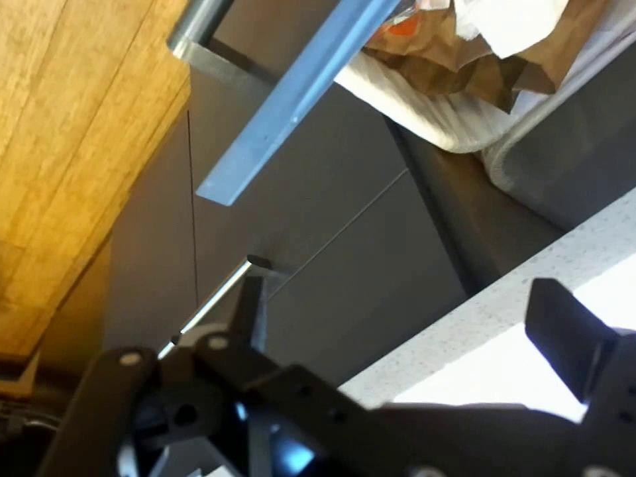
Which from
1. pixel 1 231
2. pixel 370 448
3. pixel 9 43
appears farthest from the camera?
pixel 1 231

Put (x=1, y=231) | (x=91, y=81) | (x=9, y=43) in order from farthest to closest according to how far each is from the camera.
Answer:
(x=1, y=231), (x=91, y=81), (x=9, y=43)

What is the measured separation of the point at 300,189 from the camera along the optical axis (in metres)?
0.598

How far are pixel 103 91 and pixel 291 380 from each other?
115.6 cm

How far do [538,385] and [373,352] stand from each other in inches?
5.21

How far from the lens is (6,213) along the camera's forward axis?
128.0cm

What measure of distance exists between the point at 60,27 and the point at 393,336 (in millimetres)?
945

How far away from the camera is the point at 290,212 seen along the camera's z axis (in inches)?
23.68

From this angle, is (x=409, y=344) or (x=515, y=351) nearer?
(x=515, y=351)

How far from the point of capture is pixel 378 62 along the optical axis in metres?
0.439

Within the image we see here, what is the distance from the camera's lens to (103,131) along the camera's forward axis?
3.791ft

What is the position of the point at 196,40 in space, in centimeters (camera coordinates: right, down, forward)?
(-5.2, -8.4, 20.4)

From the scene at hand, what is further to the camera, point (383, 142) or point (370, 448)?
point (383, 142)

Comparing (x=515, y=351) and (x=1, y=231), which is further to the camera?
(x=1, y=231)

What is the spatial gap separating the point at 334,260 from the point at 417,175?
124 mm

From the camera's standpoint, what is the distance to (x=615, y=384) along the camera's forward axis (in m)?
0.095

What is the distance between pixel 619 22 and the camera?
391 millimetres

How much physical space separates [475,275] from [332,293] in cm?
16.0

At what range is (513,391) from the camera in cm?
39.4

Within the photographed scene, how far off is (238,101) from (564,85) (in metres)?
0.343

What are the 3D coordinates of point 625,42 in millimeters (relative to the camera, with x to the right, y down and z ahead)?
(256, -163, 415)

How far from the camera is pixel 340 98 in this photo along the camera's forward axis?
1.926 feet

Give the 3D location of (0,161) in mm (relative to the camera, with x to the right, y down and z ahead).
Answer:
(-770, -187, 1156)
